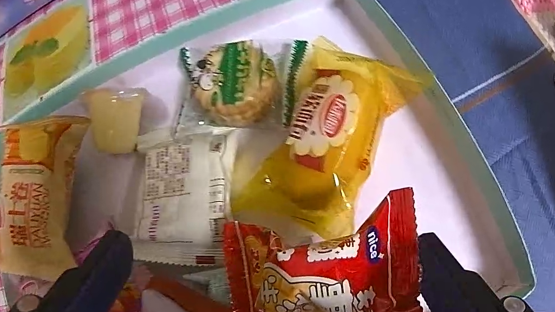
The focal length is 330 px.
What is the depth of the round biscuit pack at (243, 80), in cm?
20.5
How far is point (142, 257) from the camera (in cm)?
15.3
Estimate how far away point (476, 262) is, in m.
0.153
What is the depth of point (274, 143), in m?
0.195
